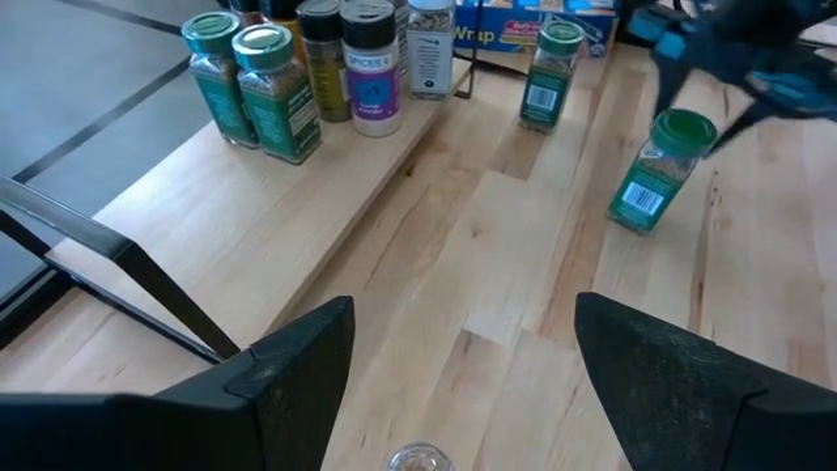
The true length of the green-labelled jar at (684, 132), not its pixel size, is 11.0 cm.
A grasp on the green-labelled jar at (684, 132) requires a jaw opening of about 4.0 cm.
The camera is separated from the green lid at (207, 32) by 32.1 cm.
